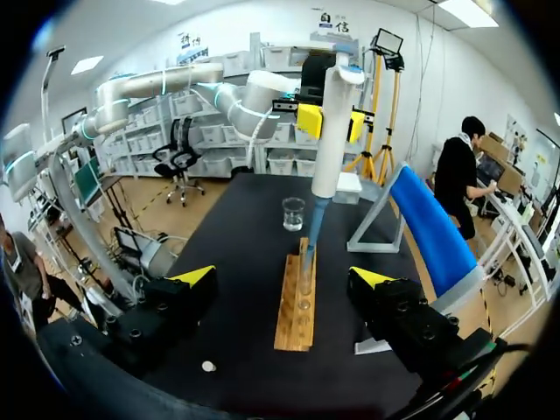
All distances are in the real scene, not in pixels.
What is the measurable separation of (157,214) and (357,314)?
225.2 centimetres

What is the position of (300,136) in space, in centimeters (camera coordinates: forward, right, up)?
(180.8, 17.5, 70.2)

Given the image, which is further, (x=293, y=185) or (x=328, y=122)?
(x=293, y=185)

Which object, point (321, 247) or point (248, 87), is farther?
point (321, 247)

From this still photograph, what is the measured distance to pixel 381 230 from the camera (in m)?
0.54

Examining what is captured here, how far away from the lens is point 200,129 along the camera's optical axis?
2062mm

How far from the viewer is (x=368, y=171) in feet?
5.95

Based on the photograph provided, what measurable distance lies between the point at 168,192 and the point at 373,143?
9.384ft

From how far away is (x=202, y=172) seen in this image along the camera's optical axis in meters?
2.32

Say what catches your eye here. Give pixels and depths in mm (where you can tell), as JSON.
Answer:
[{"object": "small white stopper", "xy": [207, 366]}, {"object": "wooden rack", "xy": [297, 306], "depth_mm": 282}, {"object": "clear test tube", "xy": [305, 272]}, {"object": "glass beaker", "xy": [293, 213]}]

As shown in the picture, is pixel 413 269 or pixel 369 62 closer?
pixel 413 269

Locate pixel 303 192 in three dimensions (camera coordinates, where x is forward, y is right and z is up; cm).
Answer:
(72.8, 7.8, 4.5)

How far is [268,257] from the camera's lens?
47.6cm

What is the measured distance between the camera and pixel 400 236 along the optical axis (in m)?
0.43

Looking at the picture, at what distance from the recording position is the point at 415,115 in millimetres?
1783

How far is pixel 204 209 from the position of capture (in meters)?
1.89

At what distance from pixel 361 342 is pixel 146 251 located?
128.8 centimetres

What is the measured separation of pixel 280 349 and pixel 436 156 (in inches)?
104.53
